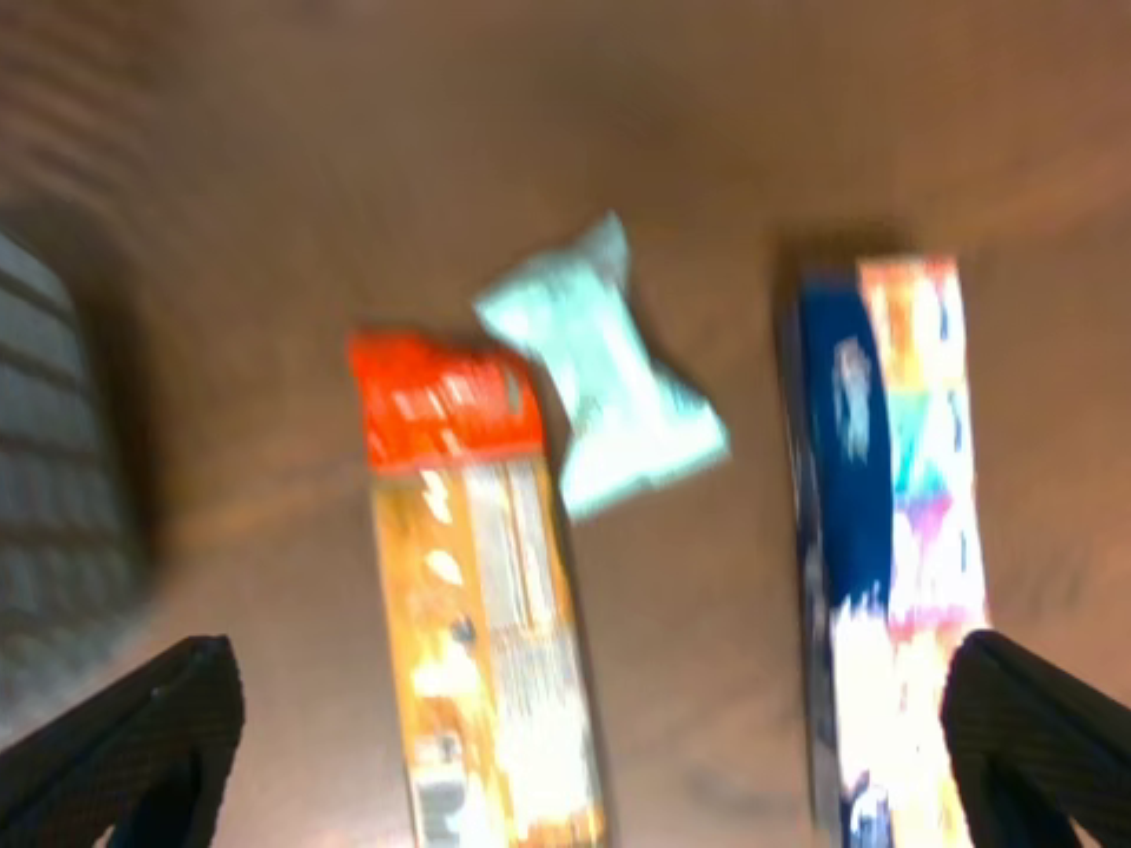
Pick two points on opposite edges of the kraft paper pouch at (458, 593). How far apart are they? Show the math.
Physical span ≈ 8.3 cm
Opposite edges: (385, 603), (565, 579)
Apparent span = √((565 - 385)² + (603 - 579)²) = 182 px
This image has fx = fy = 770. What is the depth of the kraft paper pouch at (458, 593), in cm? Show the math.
Distance = focal length · physical span / apparent span = 770 · 8.3 / 182 = 35.1 cm
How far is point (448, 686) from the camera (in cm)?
34.5
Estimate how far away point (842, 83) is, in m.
0.427
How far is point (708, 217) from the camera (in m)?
0.413
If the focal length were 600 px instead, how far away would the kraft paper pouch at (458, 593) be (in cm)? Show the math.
Distance = focal length · physical span / apparent span = 600 · 8.3 / 182 = 27.4 cm
